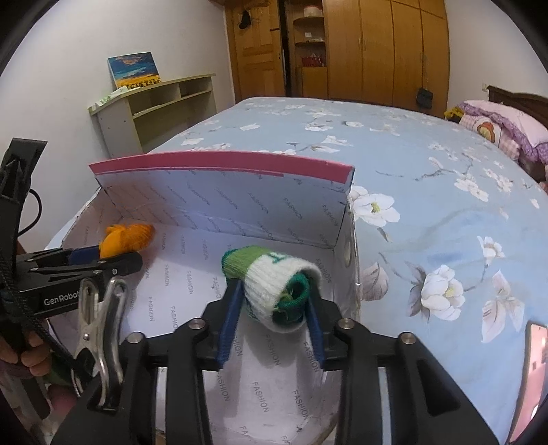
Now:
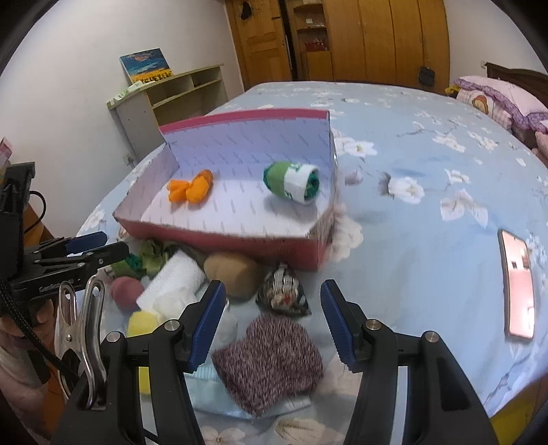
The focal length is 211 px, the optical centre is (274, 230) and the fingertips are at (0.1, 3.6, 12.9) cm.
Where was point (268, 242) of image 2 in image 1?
out of view
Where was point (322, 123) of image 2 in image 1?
[333, 189]
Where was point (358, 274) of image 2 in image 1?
out of view
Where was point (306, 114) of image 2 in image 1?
[302, 170]
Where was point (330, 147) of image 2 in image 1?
[342, 228]
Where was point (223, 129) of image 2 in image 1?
[164, 179]
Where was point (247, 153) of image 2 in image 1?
[202, 216]
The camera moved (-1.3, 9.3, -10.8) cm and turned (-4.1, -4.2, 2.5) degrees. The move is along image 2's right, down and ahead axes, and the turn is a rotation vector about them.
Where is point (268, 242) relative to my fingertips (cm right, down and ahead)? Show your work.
In image 1: out of view, so can't triangulate
Estimated depth ≈ 17.0 cm
Right of the camera = (x - centre x) × depth / focal length = (268 - 274) × 17.0 / 211 = -0.5 cm
Down from the camera = (y - centre y) × depth / focal length = (242 - 230) × 17.0 / 211 = 1.0 cm
From the fingertips = (right, down, depth) - fingertips = (-0.5, 1.0, 17.0) - (0.1, 3.6, 12.9) = (-0.6, -2.6, 4.1) cm
Would the fingertips close on that exact spot? no
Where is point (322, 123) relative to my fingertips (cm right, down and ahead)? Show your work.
In image 1: (333, 189)
Lens distortion: too large to triangulate
Estimated depth ≈ 22.6 cm
Right of the camera ≈ 5.8 cm
Down from the camera ≈ -12.8 cm
From the fingertips = (right, down, depth) - fingertips = (5.8, -12.8, 22.6) - (0.1, 3.6, 12.9) = (5.7, -16.4, 9.7) cm
Would the fingertips close on that exact spot? no
